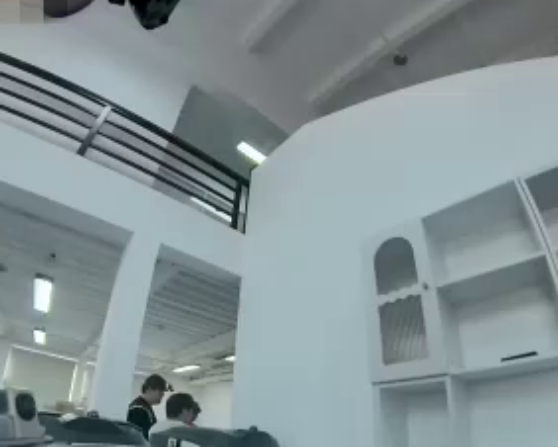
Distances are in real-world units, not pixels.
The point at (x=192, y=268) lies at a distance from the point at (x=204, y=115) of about two hundred three centimetres.
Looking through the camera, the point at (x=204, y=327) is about three hundred eight centimetres away.
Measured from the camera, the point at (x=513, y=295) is ninety centimetres away.
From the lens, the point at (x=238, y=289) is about two hundred fifty-one centimetres away.
